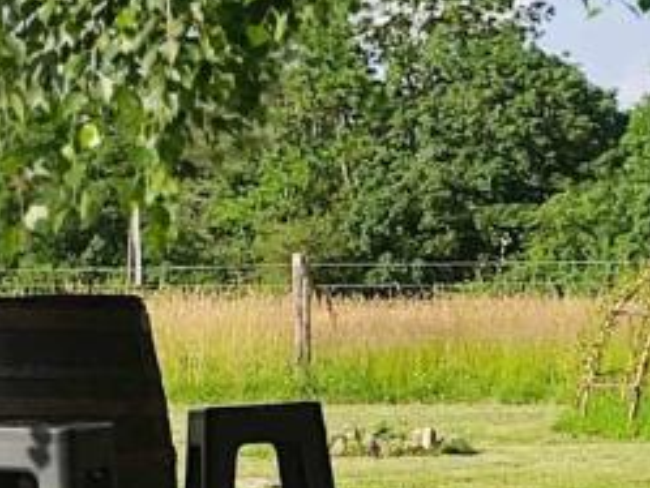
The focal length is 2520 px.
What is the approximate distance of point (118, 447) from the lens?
6.05 metres

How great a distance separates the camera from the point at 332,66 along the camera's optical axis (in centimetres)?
982

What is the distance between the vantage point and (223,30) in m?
3.96

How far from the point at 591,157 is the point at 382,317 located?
11872mm

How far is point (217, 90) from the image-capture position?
12.9 ft

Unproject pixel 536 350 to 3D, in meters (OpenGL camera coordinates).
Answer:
(1.62, -0.82, -19.21)

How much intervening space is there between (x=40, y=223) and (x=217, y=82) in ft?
1.41

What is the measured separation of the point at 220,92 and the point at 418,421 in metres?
13.2

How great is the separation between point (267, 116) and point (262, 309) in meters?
15.8

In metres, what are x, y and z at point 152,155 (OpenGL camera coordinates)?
(-0.25, 0.13, -3.73)

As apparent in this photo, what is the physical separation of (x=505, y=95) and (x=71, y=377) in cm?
2522

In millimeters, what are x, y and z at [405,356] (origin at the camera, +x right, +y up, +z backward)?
(627, -868, -19455)

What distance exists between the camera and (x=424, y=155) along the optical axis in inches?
1175

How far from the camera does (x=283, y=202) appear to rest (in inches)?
1165

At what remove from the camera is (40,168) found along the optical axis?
373 cm

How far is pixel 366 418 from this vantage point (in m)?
17.3

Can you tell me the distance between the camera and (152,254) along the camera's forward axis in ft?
12.5
